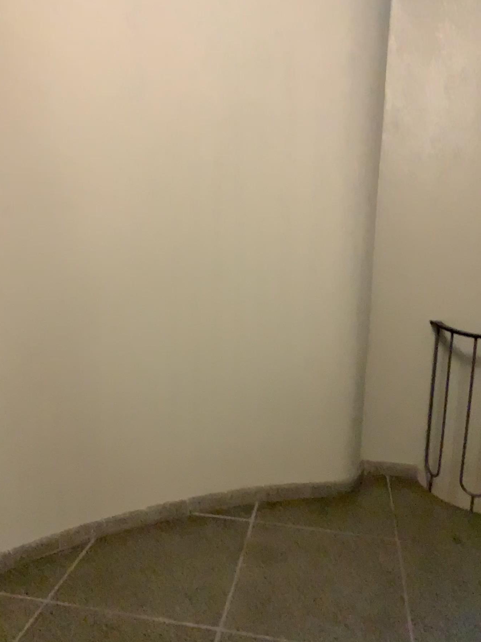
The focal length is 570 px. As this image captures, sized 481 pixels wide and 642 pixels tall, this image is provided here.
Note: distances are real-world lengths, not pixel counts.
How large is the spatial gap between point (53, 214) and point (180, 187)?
0.56m

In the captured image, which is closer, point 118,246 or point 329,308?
point 118,246

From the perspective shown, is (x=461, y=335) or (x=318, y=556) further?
(x=461, y=335)

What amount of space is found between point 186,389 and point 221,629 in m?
1.04

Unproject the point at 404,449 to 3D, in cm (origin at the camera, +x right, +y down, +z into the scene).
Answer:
(93, 72, 324)

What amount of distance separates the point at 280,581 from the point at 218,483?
669mm

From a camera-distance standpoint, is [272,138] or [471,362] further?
[471,362]

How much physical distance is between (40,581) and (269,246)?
1.72 m

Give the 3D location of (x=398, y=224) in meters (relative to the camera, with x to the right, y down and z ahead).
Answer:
(0.83, -0.51, 3.01)

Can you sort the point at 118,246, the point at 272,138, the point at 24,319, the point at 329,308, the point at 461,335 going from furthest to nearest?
the point at 461,335
the point at 329,308
the point at 272,138
the point at 118,246
the point at 24,319

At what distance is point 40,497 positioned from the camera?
2421 mm

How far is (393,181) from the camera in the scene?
9.75 feet

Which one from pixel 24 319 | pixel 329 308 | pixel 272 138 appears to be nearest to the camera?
pixel 24 319

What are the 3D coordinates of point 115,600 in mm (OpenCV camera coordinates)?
(-473, 1059, 2169)

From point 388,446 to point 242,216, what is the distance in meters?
1.57

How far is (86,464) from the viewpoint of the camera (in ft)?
8.28

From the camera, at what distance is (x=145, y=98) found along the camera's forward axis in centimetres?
234

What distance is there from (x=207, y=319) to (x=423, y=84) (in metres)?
1.60

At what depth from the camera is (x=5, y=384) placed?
88.1 inches

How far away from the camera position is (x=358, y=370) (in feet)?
9.91

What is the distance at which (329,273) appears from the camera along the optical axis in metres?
2.79

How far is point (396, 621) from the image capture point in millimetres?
2098

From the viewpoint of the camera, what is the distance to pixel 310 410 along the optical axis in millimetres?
2918
